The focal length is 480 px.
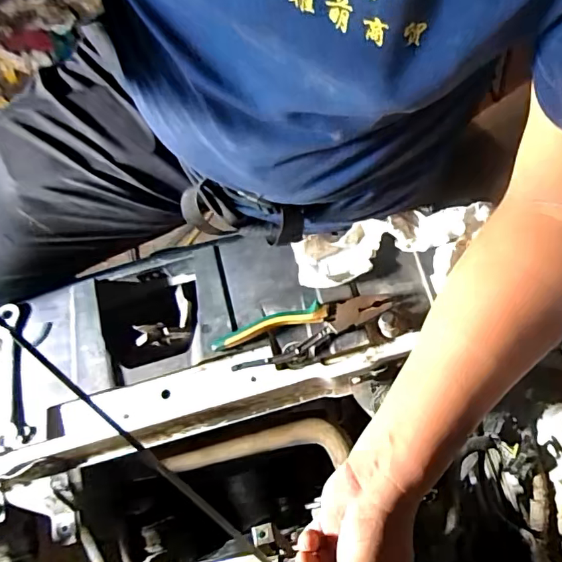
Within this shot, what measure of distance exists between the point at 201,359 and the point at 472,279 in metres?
0.316

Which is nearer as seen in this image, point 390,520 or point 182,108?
point 390,520

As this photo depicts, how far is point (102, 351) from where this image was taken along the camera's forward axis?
0.571 metres

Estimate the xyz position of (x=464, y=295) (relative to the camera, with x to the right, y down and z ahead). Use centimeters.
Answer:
(13.9, 1.2, 34.0)

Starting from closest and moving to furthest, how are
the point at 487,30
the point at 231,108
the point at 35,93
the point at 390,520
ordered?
1. the point at 487,30
2. the point at 390,520
3. the point at 231,108
4. the point at 35,93

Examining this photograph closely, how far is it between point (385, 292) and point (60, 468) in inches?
16.12

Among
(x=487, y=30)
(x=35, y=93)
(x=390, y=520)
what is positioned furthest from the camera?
(x=35, y=93)

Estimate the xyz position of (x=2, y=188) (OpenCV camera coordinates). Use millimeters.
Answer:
(-277, -89, 565)

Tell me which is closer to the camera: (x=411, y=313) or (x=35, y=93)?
(x=411, y=313)

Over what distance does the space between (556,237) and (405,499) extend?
0.211 m

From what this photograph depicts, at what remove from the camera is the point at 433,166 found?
514 mm

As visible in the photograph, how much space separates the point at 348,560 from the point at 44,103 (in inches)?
21.12

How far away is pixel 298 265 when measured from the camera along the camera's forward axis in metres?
0.569

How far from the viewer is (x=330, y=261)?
0.559 m

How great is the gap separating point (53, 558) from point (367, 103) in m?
0.882

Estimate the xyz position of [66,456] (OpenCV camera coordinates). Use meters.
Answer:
(-0.226, 0.196, 0.546)

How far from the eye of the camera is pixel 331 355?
514mm

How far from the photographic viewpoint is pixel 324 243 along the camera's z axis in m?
0.554

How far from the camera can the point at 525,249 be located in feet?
1.033

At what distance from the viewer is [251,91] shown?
0.360 meters

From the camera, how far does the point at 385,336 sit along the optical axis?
0.509m

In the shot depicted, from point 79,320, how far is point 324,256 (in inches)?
11.38

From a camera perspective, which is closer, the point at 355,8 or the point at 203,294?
the point at 355,8
